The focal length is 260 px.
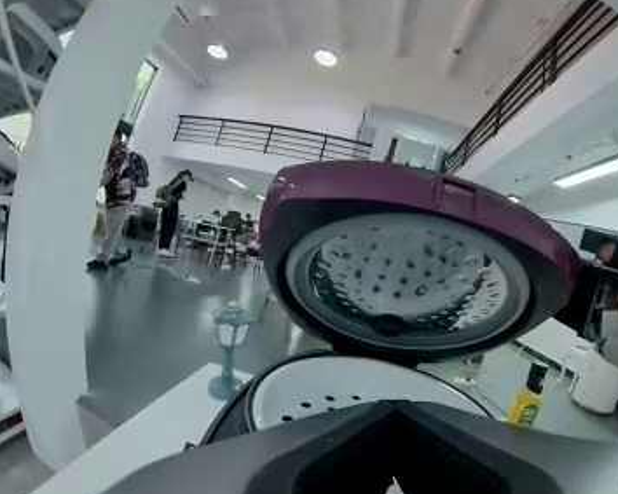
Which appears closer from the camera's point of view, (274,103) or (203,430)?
(203,430)

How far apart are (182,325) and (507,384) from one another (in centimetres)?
292.6

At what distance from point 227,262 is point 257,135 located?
3.518 metres

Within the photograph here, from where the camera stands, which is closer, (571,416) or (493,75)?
(571,416)

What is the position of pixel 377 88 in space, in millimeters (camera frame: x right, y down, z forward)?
(1613, -4296, 6410)

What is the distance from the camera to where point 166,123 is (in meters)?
7.175

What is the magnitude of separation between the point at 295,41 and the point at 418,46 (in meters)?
3.185

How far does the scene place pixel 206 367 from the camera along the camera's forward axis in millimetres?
620

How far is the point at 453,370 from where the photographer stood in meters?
1.950

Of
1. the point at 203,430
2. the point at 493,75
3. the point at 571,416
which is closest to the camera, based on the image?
the point at 203,430

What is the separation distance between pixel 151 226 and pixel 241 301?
195.72 inches

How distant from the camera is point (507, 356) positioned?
245.5cm

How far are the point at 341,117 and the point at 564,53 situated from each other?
560.8cm

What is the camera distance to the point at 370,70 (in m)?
6.377

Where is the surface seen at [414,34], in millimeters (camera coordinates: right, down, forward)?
(2142, -5196, 5106)

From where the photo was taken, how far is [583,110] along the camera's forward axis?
1264 mm

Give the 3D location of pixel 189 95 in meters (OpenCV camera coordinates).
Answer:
(-3.662, -4.384, 7.396)

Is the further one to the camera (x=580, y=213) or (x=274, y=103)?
(x=274, y=103)

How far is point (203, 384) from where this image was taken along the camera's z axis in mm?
542

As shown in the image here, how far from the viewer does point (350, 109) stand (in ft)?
21.902

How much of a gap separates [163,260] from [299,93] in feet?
17.358

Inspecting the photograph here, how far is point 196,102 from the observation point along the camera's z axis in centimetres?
737.1

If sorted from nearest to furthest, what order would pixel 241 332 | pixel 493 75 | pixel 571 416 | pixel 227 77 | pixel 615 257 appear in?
pixel 615 257
pixel 241 332
pixel 571 416
pixel 493 75
pixel 227 77
